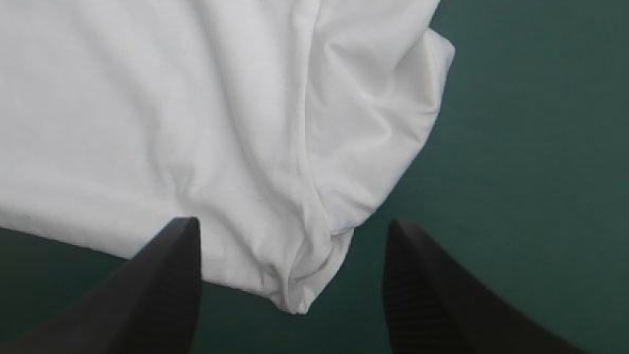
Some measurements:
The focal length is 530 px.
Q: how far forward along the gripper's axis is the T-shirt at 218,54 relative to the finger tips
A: 20.8 cm
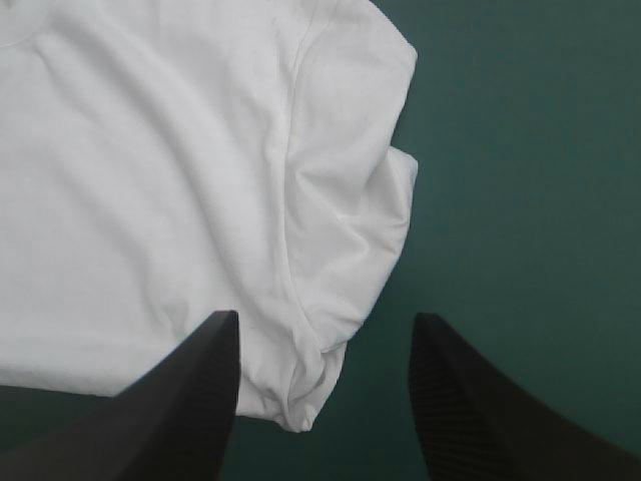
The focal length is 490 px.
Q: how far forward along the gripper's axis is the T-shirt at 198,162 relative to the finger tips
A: 20.5 cm
